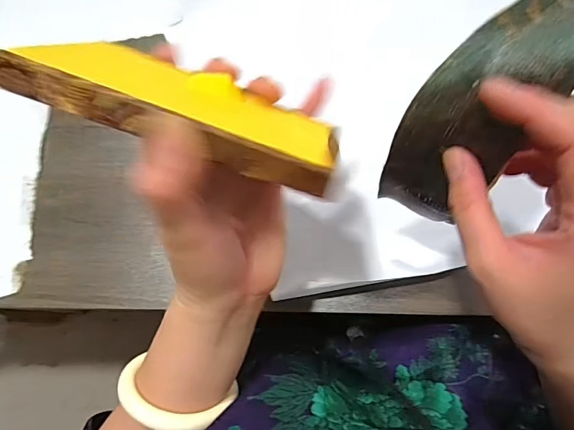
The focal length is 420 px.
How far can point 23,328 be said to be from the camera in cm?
111.1

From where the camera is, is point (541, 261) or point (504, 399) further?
point (504, 399)

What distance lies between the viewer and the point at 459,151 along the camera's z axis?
8.28 inches

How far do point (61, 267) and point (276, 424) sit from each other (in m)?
0.239

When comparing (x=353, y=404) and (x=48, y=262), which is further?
(x=48, y=262)

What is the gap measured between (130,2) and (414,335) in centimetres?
41.1

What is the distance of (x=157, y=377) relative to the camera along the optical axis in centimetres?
27.0

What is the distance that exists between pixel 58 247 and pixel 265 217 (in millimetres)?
231

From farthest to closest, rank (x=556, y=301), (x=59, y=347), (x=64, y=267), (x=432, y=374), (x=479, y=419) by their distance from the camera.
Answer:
(x=59, y=347) > (x=64, y=267) > (x=432, y=374) > (x=479, y=419) > (x=556, y=301)

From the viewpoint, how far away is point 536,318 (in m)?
0.187

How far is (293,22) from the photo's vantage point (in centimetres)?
41.6

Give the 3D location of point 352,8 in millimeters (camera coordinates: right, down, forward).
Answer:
(64, -190, 411)

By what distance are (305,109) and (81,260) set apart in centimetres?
24.9

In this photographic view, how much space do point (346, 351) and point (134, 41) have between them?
1.174 ft

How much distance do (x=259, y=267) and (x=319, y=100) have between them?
112 mm

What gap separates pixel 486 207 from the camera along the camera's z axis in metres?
0.203

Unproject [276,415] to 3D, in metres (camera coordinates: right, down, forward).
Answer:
(-0.007, 0.141, 0.281)

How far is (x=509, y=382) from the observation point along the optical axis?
1.046ft

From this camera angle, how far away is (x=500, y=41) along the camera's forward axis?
0.198 metres

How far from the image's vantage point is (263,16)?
1.381 ft

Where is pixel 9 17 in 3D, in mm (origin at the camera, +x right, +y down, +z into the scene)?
(-261, -184, 451)

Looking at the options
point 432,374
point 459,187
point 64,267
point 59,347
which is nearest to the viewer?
point 459,187

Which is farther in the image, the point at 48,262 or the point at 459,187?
the point at 48,262
